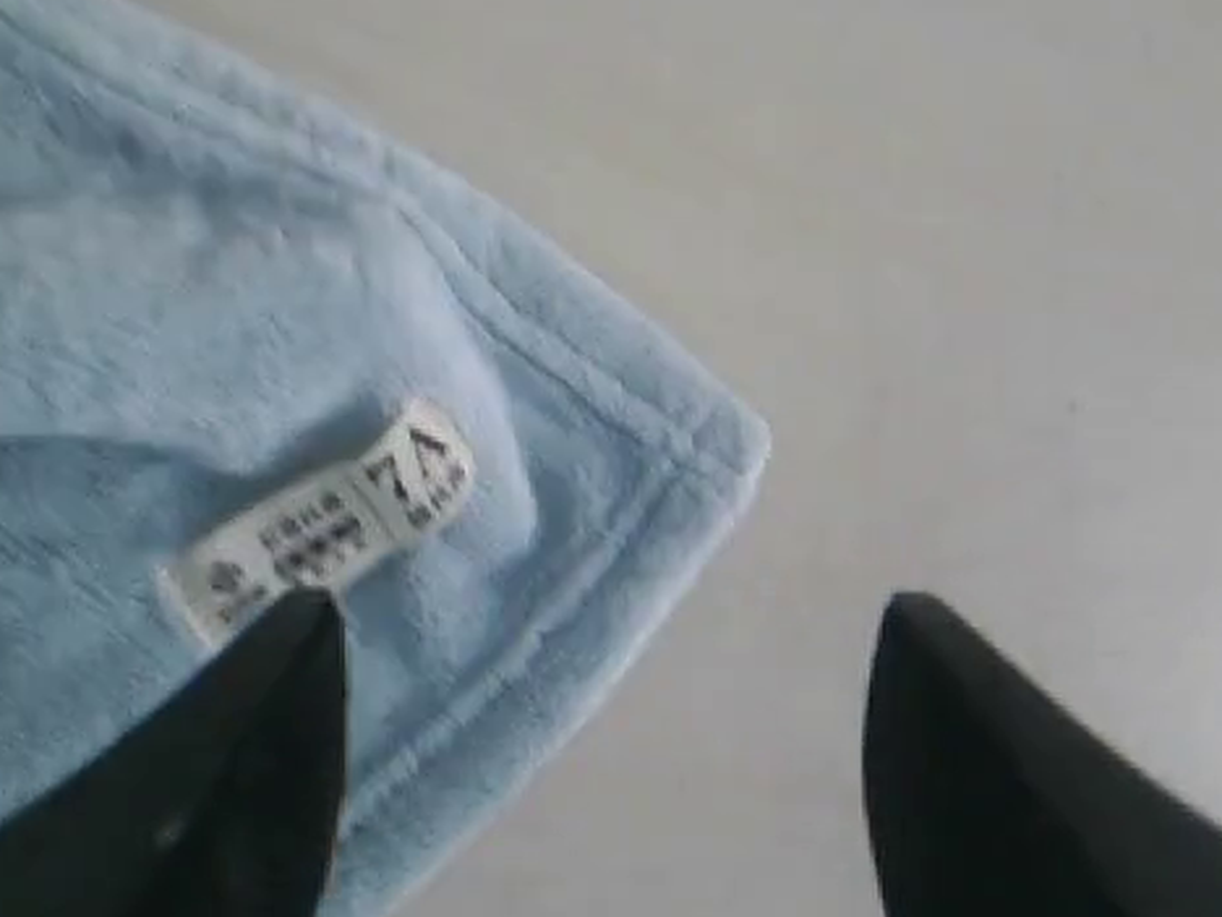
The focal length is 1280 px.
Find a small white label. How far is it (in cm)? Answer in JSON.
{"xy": [330, 526], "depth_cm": 23.1}
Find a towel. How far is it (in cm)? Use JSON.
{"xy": [163, 346], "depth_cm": 22.7}
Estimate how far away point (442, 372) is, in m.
0.245
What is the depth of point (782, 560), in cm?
27.4
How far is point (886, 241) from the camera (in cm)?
30.1
